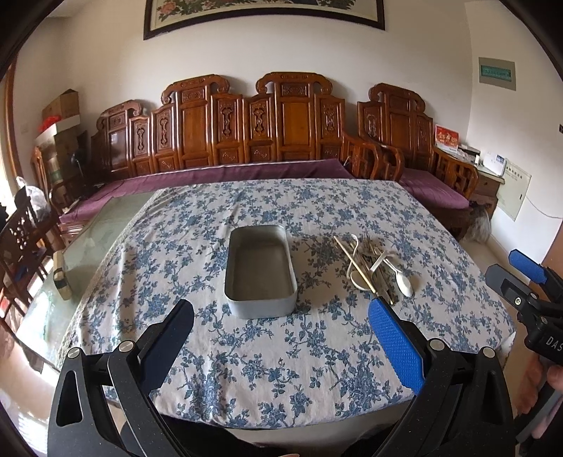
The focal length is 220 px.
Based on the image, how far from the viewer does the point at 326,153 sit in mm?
1404

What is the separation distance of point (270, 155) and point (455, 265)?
1.274 meters

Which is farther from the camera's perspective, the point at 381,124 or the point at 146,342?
the point at 381,124

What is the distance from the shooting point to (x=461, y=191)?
109.0 centimetres

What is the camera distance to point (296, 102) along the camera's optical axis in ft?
4.089

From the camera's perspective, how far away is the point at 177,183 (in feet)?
3.794

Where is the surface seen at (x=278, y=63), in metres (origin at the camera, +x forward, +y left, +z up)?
(1.122, 0.016, 1.211)

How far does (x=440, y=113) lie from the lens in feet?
4.088

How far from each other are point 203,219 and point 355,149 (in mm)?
980

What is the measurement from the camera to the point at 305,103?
4.103 feet

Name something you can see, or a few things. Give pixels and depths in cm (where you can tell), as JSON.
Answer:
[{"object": "carved wooden sofa", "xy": [246, 134], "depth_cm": 132.7}, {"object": "glass-topped table", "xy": [106, 225]}, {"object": "blue floral tablecloth", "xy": [282, 369], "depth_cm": 28.4}, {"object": "empty grey metal tin", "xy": [259, 272], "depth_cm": 44.9}]

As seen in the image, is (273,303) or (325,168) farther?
(325,168)

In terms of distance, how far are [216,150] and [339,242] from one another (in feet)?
3.954

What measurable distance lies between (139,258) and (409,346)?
588 millimetres

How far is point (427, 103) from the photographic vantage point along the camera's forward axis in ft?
3.999

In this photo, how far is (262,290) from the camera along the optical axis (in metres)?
0.410

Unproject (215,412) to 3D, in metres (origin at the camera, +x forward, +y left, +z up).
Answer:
(0.221, 0.092, -0.244)
